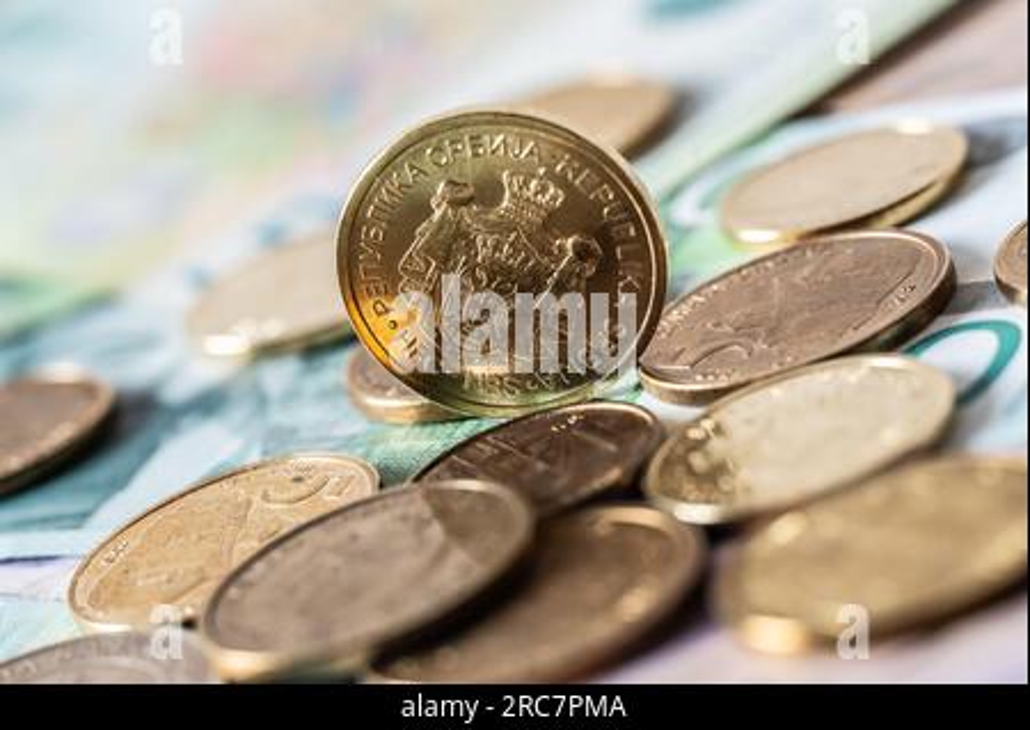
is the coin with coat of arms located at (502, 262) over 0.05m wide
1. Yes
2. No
2
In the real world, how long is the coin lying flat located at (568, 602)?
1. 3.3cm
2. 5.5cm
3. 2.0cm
3
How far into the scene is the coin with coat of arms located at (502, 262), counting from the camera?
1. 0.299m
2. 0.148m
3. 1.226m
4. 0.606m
2
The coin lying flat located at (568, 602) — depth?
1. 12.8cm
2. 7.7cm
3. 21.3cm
1
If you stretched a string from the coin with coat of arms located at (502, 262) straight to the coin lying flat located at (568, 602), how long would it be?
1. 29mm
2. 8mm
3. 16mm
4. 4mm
1
